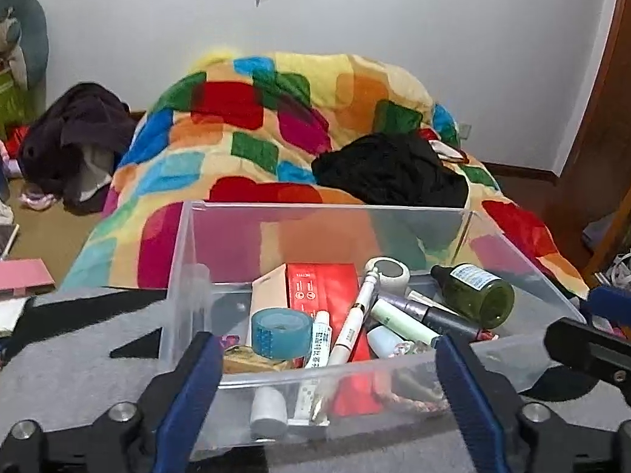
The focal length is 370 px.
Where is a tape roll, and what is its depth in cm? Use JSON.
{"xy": [281, 330], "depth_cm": 20.6}
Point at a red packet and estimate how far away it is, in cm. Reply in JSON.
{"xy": [315, 286], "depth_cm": 27.5}
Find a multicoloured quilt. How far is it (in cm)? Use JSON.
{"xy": [240, 130], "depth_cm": 71.1}
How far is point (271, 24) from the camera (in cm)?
143.3
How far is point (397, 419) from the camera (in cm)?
20.2
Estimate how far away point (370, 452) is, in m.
0.192
